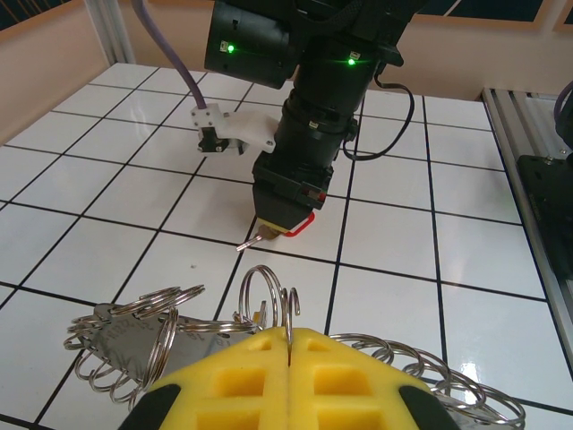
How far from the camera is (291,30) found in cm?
22.7

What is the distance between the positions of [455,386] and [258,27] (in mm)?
298

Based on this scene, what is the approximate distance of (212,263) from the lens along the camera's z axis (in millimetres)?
364

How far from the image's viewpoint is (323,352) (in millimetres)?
77

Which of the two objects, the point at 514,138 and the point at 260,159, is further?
the point at 514,138

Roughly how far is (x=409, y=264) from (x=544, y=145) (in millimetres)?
325

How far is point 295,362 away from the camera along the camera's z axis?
0.073 meters

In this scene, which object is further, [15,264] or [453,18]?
[453,18]

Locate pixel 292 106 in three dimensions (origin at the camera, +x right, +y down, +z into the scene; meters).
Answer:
(0.006, -0.085, 0.272)

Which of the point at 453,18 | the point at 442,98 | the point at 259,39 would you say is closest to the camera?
the point at 259,39

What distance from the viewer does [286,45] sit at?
0.760 ft

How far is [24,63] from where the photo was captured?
22.17 inches

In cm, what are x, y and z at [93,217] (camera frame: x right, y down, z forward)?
(-22.3, 0.0, 41.0)

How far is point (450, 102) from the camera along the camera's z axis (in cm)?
59.6

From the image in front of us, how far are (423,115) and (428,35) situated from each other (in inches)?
5.87

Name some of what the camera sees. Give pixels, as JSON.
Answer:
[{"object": "keyring", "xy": [135, 334]}]

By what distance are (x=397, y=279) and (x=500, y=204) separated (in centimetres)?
18.2

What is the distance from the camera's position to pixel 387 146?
19.98 inches
